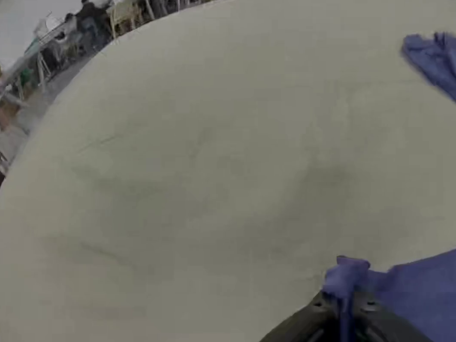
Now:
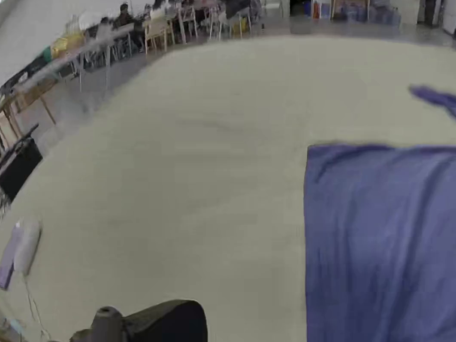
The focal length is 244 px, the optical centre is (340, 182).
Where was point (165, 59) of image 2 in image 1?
[103, 50]
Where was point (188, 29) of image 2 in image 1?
[155, 5]
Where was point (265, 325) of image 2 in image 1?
out of view
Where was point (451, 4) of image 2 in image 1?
out of view
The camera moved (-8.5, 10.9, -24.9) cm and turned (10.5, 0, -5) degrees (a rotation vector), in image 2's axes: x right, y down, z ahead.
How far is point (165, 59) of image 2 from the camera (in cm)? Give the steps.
Match in image 1: (103, 50)
Lens distortion: too large to triangulate
Depth by eye ≈ 102.8 cm
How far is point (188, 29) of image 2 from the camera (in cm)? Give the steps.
Match in image 1: (155, 5)
Lens distortion: too large to triangulate
Depth by eye ≈ 392.6 cm
